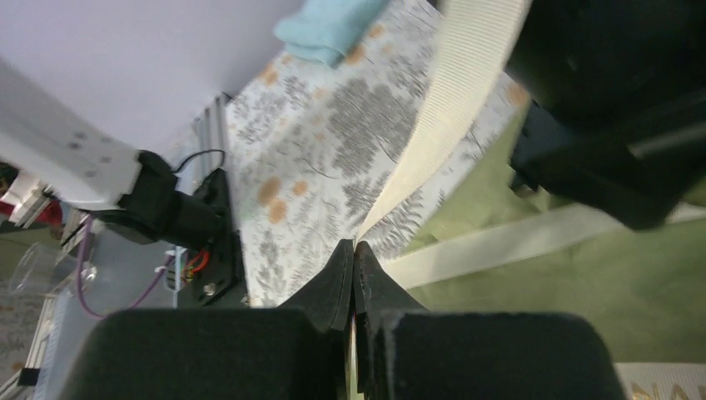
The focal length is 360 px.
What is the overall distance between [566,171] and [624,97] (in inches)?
1.38

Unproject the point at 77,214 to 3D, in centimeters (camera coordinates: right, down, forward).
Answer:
(-69.2, 2.6, 88.1)

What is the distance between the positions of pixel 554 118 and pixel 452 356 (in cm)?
14.2

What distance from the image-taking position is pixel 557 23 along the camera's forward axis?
10.7 cm

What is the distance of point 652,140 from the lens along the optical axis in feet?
0.376

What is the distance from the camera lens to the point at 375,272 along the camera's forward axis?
105mm

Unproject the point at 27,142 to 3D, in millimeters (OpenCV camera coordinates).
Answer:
(-248, -47, 269)

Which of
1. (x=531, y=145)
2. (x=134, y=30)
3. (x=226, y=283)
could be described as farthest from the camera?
(x=134, y=30)

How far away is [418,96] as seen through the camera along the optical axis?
360mm

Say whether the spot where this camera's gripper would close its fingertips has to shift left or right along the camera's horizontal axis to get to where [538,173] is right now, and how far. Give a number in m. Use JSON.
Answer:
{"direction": "right", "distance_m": 0.076}

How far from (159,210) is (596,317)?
1.275ft

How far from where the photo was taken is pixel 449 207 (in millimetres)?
247

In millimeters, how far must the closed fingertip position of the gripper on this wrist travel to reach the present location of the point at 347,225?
195

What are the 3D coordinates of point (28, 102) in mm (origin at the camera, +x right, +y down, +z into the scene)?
(-244, -76, 265)

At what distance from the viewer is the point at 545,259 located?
0.674 feet

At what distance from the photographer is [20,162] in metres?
0.280

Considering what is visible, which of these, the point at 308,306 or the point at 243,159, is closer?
the point at 308,306

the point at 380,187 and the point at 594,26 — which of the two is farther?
the point at 380,187

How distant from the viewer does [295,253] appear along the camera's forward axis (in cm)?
37.0

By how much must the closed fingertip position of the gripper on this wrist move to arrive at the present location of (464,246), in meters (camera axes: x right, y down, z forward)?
(0.070, 0.009, 0.084)

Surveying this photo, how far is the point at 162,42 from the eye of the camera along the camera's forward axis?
1.860ft

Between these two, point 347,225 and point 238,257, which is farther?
point 238,257

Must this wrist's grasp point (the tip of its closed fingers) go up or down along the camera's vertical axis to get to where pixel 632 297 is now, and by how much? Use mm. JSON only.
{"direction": "down", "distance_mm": 27}

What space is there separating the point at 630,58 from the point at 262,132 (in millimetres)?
463

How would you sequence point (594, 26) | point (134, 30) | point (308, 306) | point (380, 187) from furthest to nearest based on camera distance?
1. point (134, 30)
2. point (380, 187)
3. point (594, 26)
4. point (308, 306)

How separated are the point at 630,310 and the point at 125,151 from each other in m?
0.408

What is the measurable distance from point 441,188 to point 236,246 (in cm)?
26.1
